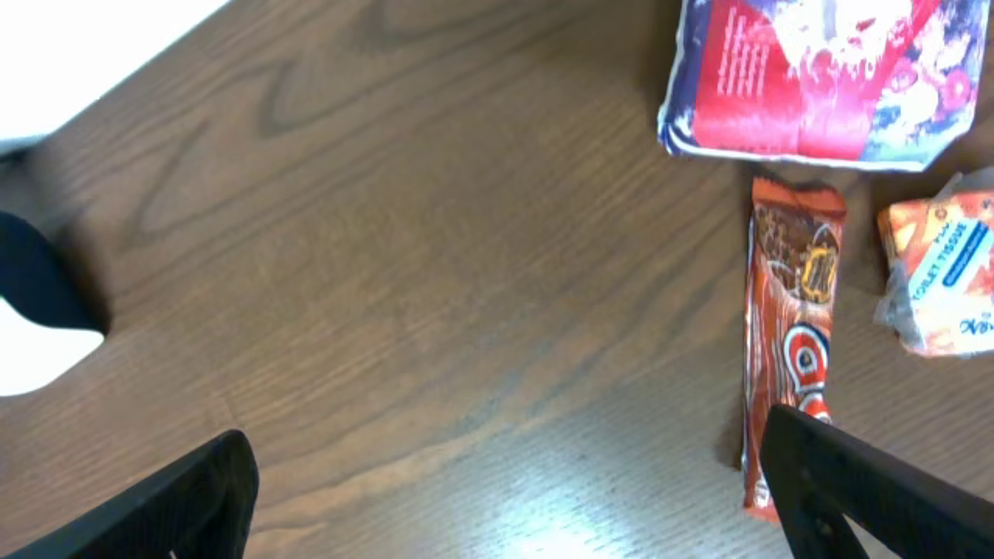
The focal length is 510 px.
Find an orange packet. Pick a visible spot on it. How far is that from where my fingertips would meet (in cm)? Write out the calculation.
Where the fingertips would meet: pixel (491, 462), depth ≈ 9.5 cm
Orange packet: pixel (940, 280), depth ≈ 23.3 cm
Ahead = object depth − fingertip depth = 23.3 − 9.5 = 13.8 cm
Right of the fingertips ≈ 21.0 cm
Down from the fingertips ≈ -3.3 cm
Total distance = √(ahead² + right² + down²) = √(13.8² + 21.0² + (-3.3)²) = 25.3 cm
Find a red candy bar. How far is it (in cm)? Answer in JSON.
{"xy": [792, 342], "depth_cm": 26.0}
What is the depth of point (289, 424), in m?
0.34
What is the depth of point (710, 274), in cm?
28.4
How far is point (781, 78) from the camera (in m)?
0.22
